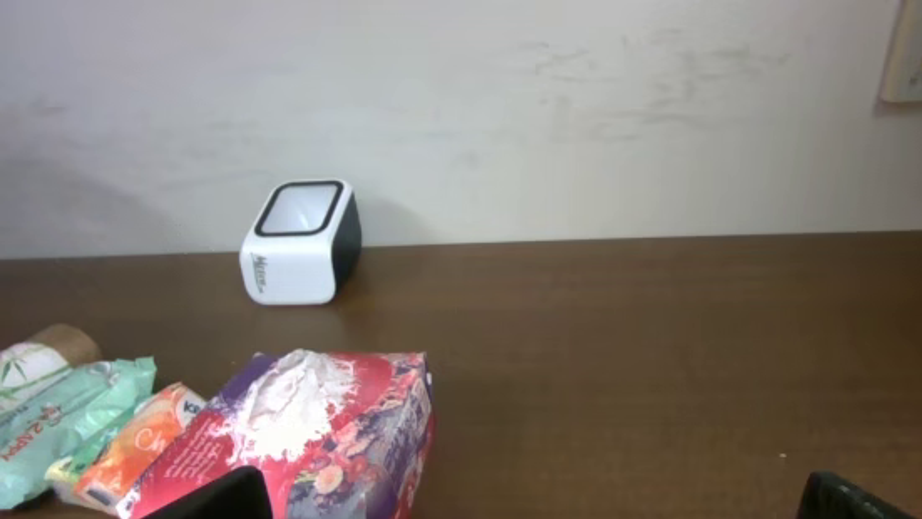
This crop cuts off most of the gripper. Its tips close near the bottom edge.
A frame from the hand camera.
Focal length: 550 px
fingertips to the teal pack at pixel x=61, y=417 ... 38 centimeters
fingertip approach offset of the orange pack at pixel x=173, y=407 ... 19 centimeters
the orange pack at pixel x=173, y=407 sideways distance from gripper ... 21 centimeters left
